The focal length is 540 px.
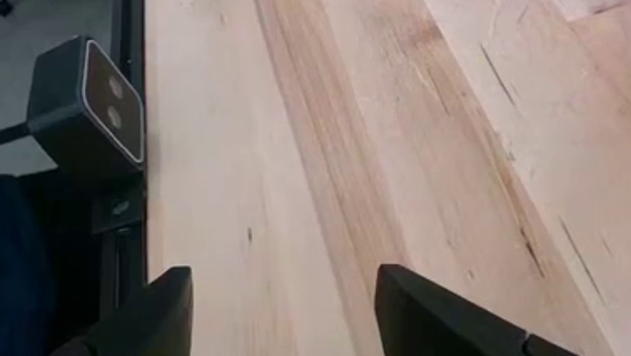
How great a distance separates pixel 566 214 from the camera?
7.43 inches

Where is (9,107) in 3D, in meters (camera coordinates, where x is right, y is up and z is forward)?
(-0.933, 0.217, 1.561)

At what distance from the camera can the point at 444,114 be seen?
0.224 metres

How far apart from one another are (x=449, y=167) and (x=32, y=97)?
0.528 feet

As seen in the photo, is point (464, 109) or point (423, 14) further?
point (423, 14)

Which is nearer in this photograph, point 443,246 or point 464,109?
point 443,246

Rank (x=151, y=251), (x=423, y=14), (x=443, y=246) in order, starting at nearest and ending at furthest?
(x=443, y=246), (x=151, y=251), (x=423, y=14)

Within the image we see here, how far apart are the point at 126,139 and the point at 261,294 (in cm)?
8.5

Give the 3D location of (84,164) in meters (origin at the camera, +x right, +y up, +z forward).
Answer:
(-0.093, 0.006, 0.209)

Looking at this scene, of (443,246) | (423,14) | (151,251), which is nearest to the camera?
(443,246)

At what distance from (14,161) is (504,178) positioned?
149.8 centimetres

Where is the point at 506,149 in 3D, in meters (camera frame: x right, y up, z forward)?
(0.068, 0.010, 0.208)

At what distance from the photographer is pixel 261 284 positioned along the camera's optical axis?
195mm

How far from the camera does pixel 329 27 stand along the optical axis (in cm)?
27.0

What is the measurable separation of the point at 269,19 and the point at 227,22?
0.024 meters

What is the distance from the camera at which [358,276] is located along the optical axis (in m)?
0.190

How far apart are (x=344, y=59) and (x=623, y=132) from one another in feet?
0.370

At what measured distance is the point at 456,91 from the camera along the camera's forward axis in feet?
0.752

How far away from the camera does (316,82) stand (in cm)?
24.9

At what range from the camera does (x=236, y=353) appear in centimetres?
18.2

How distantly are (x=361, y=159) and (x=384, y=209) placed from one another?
0.025 metres

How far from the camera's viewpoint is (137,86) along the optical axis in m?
0.275
